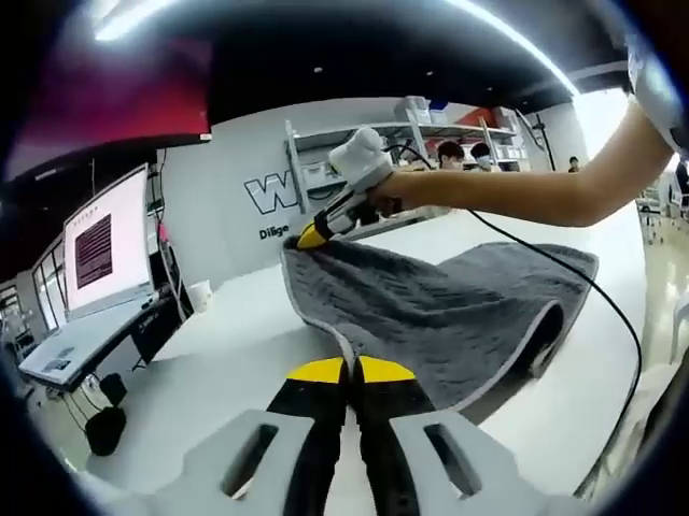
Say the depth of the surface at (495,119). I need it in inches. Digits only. 134.4
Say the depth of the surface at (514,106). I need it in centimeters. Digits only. 332.2
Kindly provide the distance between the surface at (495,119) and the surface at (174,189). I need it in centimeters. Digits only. 576.0
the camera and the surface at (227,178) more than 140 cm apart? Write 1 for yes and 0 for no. 1
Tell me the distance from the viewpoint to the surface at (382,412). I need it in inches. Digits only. 2.5
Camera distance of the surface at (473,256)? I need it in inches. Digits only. 18.0
